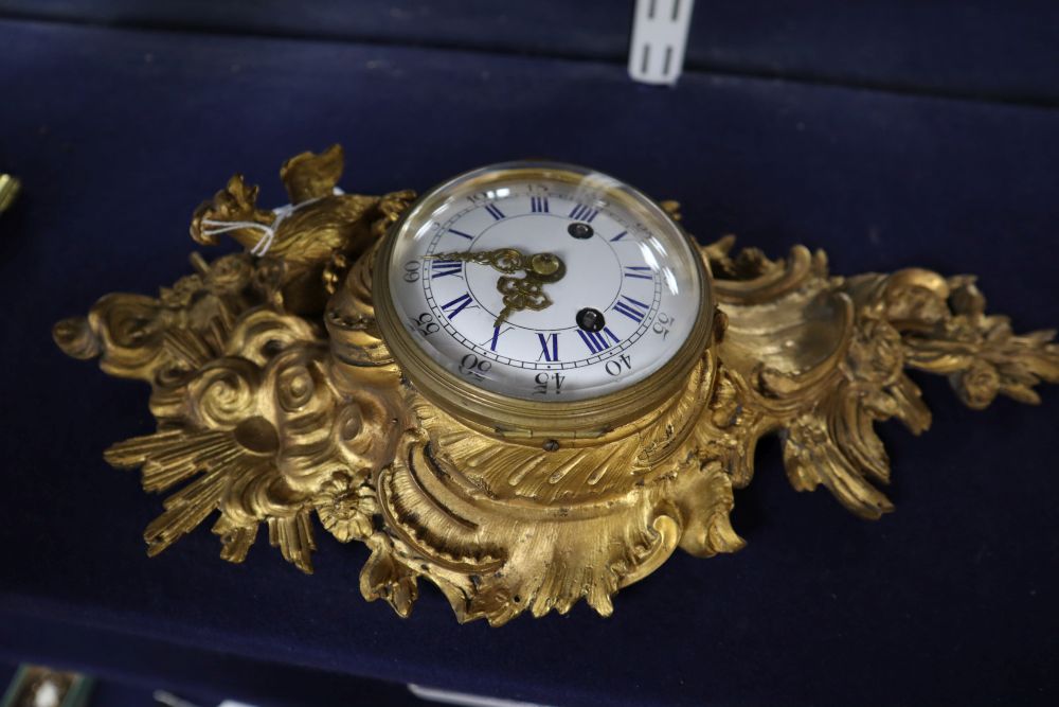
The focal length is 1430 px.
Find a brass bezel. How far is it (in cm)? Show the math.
Position in the image: (540, 410)
Endpoints: (375, 308), (699, 356)
Apparent size = sqrt((699 - 375)**2 + (356 - 308)**2) = 328 px
Actual size ~ 9.6 cm
Distance from the camera = focal length * actual size / apparent size = 1430 * 9.6 / 328 = 41.9 cm
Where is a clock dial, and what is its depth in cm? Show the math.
Position in the image: (544, 281)
Endpoints: (390, 262), (701, 302)
Apparent size = sqrt((701 - 390)**2 + (302 - 262)**2) = 314 px
Actual size ~ 9.4 cm
Distance from the camera = focal length * actual size / apparent size = 1430 * 9.4 / 314 = 42.8 cm
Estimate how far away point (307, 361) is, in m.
0.479
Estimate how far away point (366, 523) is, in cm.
46.9
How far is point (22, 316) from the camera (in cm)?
55.4
